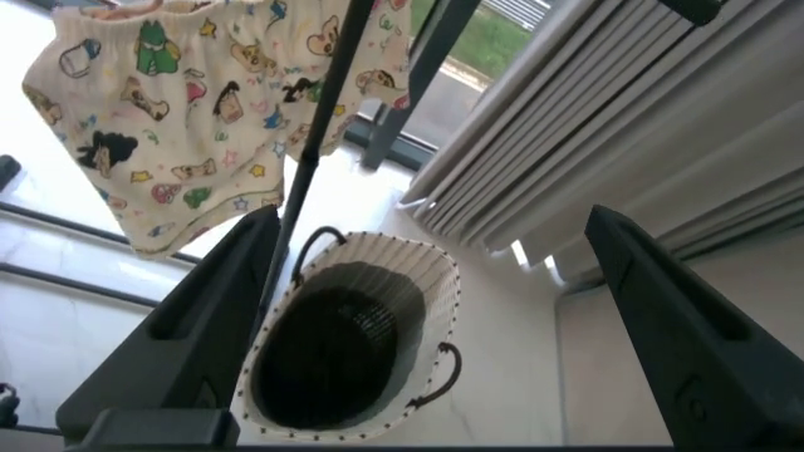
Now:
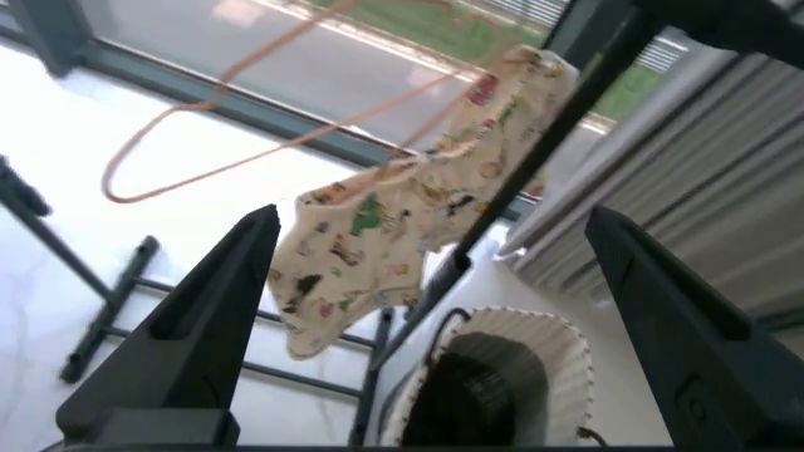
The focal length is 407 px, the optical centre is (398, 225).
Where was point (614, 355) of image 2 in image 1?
[505, 303]
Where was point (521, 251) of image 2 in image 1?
[422, 201]
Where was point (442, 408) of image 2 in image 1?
[331, 345]
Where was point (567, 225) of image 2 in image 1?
[459, 171]
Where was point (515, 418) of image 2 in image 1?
[399, 350]
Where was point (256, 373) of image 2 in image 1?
[128, 301]
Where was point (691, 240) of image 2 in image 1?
[568, 188]
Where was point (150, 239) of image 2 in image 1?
[8, 158]
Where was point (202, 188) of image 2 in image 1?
hidden
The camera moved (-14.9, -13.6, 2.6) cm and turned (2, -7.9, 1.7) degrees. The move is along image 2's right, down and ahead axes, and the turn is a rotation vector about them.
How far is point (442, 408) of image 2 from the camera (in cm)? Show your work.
Match in image 1: (331, 345)
Lens distortion: small
Corrected for the turn = (331, 345) rotated by (-2, 7.9, -1.7) degrees = (391, 360)
Parallax in x = 391 - 442 = -51 px
Pixels from centre = 391 - 398 = -7 px
Depth = (focal length * move right - pixels from centre * move ahead) / parallax = (407 * (-14.9) - (-7) * 2.6) / (-51) = (-6064.3 - (-18.2)) / (-51) = -6046.1 / (-51) = 118.6 cm
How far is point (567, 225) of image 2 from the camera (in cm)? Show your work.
Match in image 1: (459, 171)
Lens distortion: small
Corrected for the turn = (459, 171) rotated by (-2, 7.9, -1.7) degrees = (516, 181)
Parallax in x = 516 - 567 = -51 px
Pixels from centre = 516 - 398 = 118 px
Depth = (focal length * move right - pixels from centre * move ahead) / parallax = (407 * (-14.9) - 118 * 2.6) / (-51) = (-6064.3 - 306.8) / (-51) = -6371.1 / (-51) = 124.9 cm
